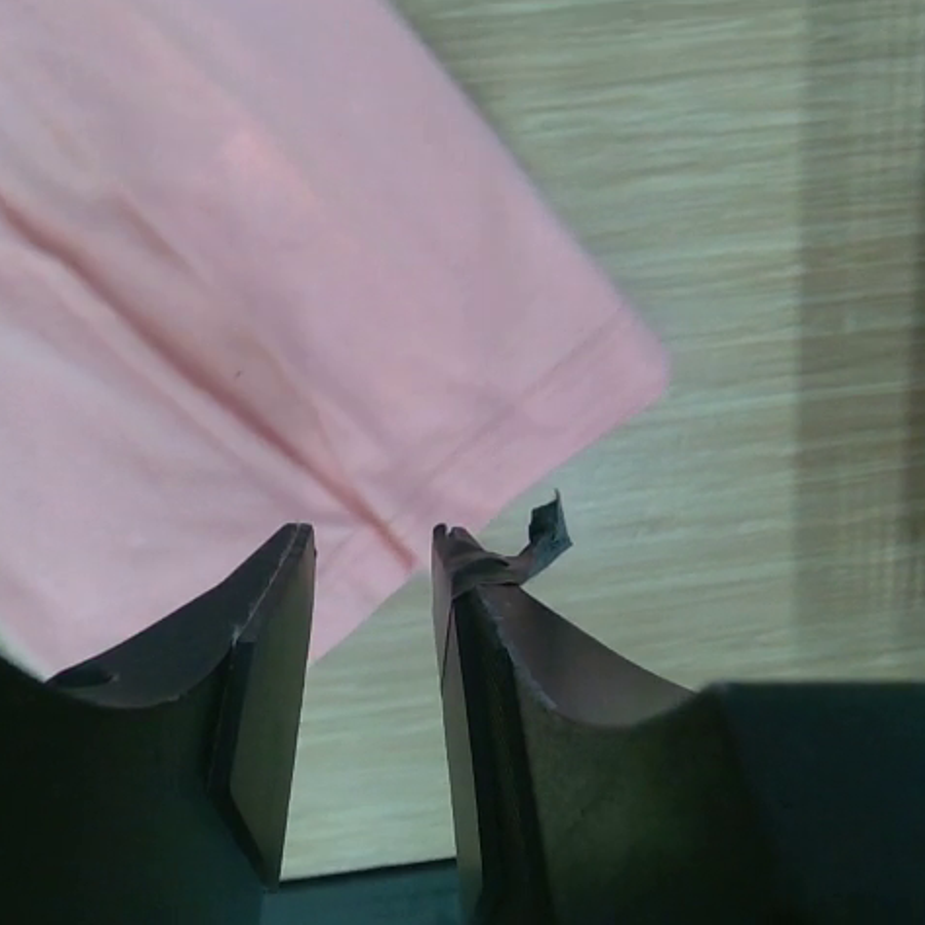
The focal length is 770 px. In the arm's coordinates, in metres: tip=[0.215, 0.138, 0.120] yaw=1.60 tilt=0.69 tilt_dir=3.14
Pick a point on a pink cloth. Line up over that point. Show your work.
Pink cloth: pixel (143, 276)
Going straight down, the gripper lands at: (366, 448)
Gap right in the image ≈ -0.070 m
Gap up in the image ≈ 0.055 m
Image right, in the arm's axes = (cos(yaw), sin(yaw)) = (cos(1.60), sin(1.60)) = (-0.029, 1.000)
Image up, in the arm's axes = (-sin(yaw), cos(yaw)) = (-1.000, -0.029)
Move = gap right * image right + gap up * image up = -0.070 * (-0.029, 1.000) + 0.055 * (-1.000, -0.029) = (-0.053, -0.072) m
Target = tip + move = (0.215, 0.138) + (-0.053, -0.072) = (0.162, 0.066) m
Distance to move = sqrt((-0.053)^2 + (-0.072)^2) = 0.089 m
Lined up before the move (within 0.02 m)? 0.089 >= 0.02, so no
